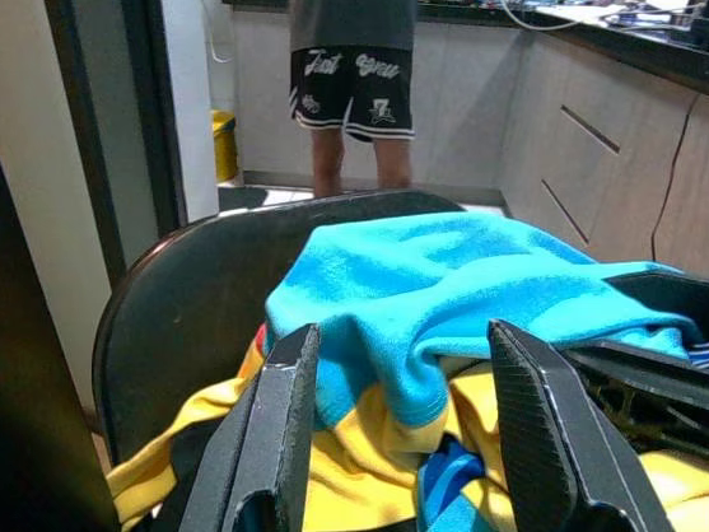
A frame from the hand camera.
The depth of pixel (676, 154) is 0.920 m.
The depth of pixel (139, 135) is 0.863 m.
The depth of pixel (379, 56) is 1.105 m.
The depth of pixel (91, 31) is 0.711 m.
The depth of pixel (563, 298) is 0.209 m.
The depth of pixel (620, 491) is 0.068 m.
